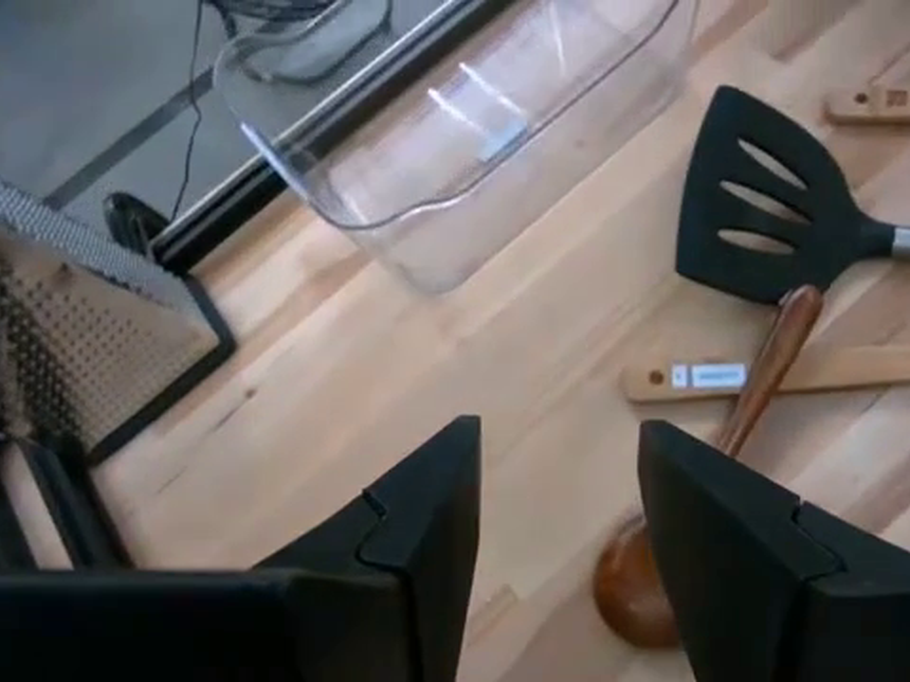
What is the forward (approach-axis) distance from the jaw tips to the metal box grater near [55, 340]? Answer: Looks like 0.21 m.
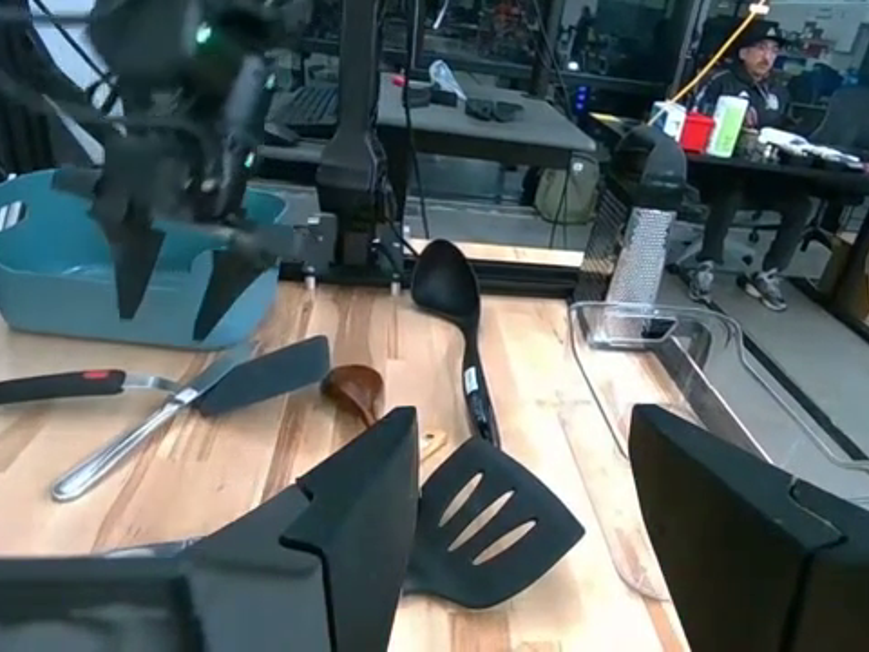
What is the forward (approach-axis) distance from the jaw tips to the slim silvery metal utensil near [78, 480]? Answer: Looks like 0.26 m.
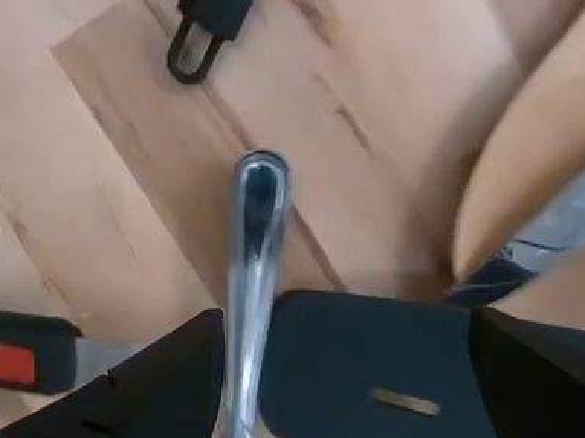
What is the forward (approach-axis) distance from the jaw tips to the silvery metal handle near [260, 205]? Answer: Looks like 0.08 m.
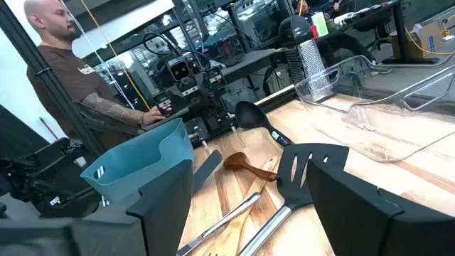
What is the forward (approach-axis) distance from the jaw tips to the dark brown spoon? Answer: Looks like 0.36 m.
